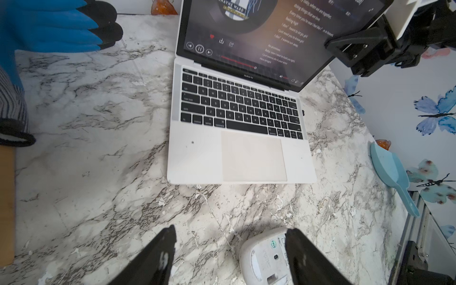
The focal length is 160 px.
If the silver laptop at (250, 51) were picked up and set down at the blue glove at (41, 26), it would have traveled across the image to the left.
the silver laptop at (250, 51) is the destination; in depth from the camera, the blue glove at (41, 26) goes farther
